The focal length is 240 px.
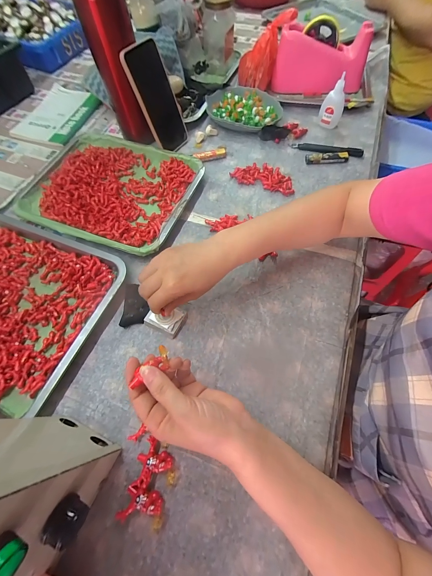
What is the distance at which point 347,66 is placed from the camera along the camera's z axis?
1.773ft

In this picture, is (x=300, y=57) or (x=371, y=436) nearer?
(x=371, y=436)

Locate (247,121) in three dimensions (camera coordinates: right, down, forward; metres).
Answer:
(0.067, -0.350, 0.505)

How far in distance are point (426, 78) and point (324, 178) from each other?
29.39 inches

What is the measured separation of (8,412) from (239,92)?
0.701 meters

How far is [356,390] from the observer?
0.345m

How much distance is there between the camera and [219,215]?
433mm

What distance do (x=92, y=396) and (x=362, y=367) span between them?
1.288 ft

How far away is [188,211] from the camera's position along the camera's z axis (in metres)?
0.435

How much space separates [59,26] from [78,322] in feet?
2.700

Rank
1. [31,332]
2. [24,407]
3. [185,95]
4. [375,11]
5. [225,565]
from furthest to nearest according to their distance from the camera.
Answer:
[375,11] → [185,95] → [31,332] → [24,407] → [225,565]

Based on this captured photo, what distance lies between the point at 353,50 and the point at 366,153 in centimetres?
24.6

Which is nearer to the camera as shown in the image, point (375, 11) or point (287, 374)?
point (287, 374)

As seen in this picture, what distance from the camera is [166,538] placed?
0.239m

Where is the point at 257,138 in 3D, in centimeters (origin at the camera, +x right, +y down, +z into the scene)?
(8.8, -31.7, 51.1)

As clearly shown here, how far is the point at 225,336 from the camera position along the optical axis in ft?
1.090

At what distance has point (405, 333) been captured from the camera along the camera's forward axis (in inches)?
9.67

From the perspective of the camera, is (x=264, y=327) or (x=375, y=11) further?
(x=375, y=11)

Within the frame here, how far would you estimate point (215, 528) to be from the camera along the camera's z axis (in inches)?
9.53

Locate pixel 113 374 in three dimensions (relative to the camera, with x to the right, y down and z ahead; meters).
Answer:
(-0.136, 0.116, 0.315)

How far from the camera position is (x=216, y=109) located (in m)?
0.528

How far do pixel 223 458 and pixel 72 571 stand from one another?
0.192 metres

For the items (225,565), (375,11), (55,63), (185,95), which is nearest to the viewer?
(225,565)
